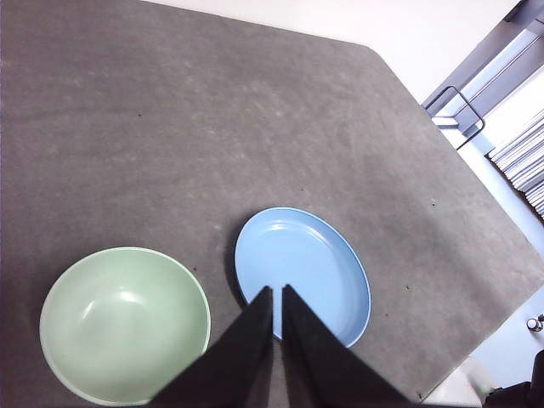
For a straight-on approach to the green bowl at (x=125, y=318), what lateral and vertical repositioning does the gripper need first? 14.9 cm to the left and 16.3 cm down to line up with the green bowl at (x=125, y=318).
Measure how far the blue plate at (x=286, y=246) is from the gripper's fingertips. Something like 40.4 cm.
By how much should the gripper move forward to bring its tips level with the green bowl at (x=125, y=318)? About 20.6 cm.
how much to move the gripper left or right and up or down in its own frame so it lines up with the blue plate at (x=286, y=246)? To line the gripper up with the blue plate at (x=286, y=246) in its own frame, it should move 0.9 cm to the right and 16.6 cm down.
